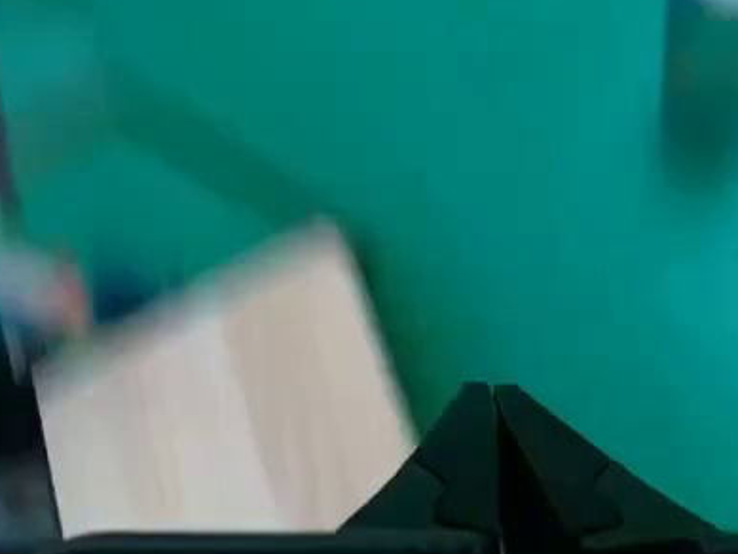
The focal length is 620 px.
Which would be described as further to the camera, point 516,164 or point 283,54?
point 283,54

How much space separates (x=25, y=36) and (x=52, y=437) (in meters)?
0.314

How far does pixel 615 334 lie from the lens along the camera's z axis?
0.268 m

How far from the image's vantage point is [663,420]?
0.251 metres

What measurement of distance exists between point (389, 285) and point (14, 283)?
0.568 ft

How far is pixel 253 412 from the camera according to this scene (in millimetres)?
293

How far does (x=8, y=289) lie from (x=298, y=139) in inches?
6.52

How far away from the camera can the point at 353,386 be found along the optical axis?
27.4cm

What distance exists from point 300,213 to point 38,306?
13.6 centimetres

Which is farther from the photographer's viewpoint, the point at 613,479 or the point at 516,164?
the point at 516,164

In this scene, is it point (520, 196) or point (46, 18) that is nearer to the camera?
point (520, 196)

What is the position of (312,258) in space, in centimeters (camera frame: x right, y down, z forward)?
(-2.6, -0.8, 29.5)

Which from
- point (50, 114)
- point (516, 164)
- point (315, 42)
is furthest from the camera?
point (50, 114)

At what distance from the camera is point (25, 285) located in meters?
0.296

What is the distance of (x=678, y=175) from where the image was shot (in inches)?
10.74

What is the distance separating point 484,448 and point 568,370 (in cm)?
21.2

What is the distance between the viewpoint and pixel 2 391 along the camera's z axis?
37.6 centimetres

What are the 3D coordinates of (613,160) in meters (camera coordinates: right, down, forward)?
(0.118, -0.056, 0.287)

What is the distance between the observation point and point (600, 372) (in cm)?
26.6

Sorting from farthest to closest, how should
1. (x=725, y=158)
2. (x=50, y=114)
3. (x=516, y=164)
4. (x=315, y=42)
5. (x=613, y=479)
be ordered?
(x=50, y=114) → (x=315, y=42) → (x=516, y=164) → (x=725, y=158) → (x=613, y=479)

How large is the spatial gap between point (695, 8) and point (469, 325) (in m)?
0.161

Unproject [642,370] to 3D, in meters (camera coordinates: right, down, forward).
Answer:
(0.121, 0.042, 0.259)

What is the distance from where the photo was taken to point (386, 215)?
33.0 centimetres
